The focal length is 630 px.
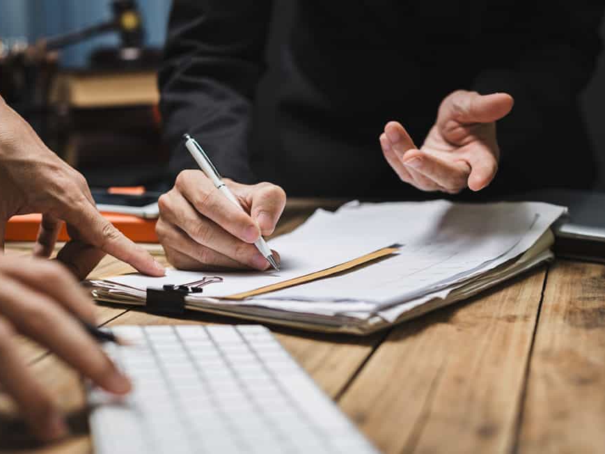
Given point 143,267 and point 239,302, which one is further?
point 143,267

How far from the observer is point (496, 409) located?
0.40m

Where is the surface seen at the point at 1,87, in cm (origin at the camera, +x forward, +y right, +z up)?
(240, -115, 53)

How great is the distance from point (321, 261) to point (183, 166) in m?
0.35

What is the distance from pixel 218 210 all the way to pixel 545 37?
2.59ft

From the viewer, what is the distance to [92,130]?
255cm

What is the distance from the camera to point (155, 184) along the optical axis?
2.49m

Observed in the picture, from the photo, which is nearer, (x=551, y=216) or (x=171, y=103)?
(x=551, y=216)

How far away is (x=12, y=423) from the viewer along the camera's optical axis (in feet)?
1.21

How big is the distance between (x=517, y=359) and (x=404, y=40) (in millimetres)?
956

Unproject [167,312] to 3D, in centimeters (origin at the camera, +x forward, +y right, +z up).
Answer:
(59, -13, -8)

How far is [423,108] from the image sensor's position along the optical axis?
1.34 m

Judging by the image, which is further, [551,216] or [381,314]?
[551,216]

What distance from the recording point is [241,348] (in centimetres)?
47

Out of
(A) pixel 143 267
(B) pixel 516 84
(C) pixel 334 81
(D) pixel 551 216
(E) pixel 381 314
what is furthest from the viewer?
(C) pixel 334 81

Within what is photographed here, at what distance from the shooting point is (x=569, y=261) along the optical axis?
32.3 inches

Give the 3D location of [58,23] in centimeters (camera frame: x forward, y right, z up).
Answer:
(311, -120, 100)

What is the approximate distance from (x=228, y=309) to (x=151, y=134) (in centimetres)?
228

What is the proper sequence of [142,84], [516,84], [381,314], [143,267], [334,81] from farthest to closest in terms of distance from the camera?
1. [142,84]
2. [334,81]
3. [516,84]
4. [143,267]
5. [381,314]

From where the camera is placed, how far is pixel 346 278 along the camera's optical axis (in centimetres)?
64

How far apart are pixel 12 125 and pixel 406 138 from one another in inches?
17.8

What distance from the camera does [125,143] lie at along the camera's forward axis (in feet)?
8.80

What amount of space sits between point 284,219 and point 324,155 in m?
0.35
